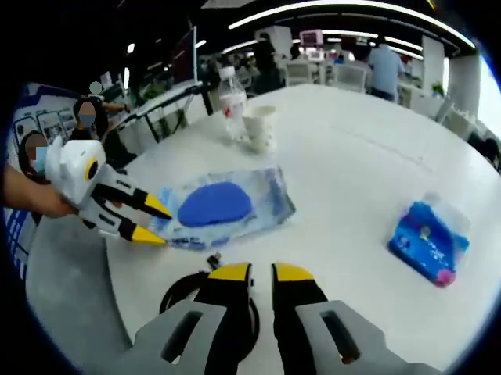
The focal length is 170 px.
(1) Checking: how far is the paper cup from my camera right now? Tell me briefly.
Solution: Somewhere near 26.8 centimetres.
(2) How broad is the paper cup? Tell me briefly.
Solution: 5.2 centimetres, roughly.
